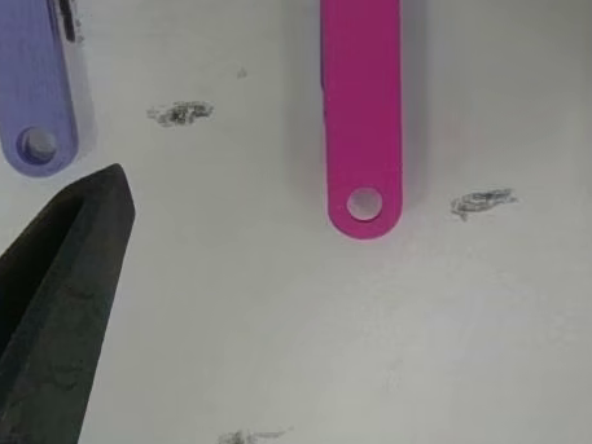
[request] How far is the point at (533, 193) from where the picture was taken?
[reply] 9.1 inches.
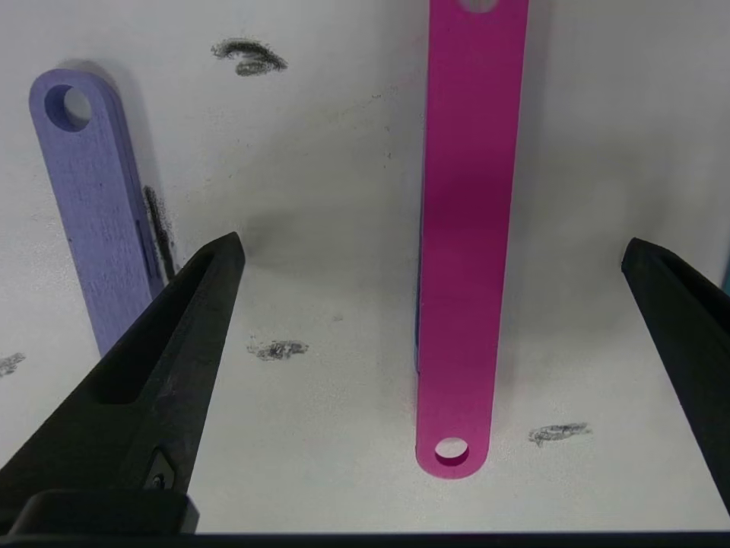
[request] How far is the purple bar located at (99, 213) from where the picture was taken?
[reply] 4.8 inches.
